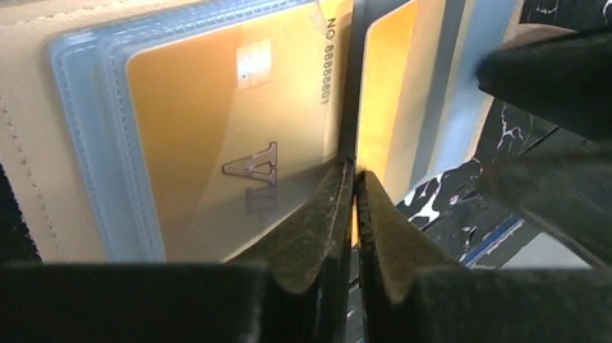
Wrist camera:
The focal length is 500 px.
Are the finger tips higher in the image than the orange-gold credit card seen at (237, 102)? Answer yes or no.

No.

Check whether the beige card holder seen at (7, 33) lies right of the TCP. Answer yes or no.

No.

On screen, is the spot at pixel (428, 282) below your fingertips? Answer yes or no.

Yes.

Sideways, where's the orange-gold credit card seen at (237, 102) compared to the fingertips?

2.6 cm to the left.

